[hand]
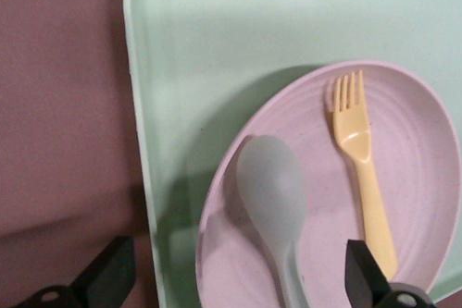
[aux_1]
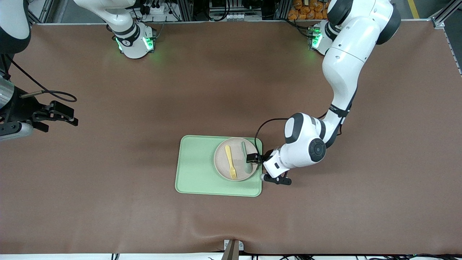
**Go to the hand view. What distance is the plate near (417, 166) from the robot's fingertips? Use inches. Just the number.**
6.5

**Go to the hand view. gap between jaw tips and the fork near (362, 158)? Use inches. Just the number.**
4.2

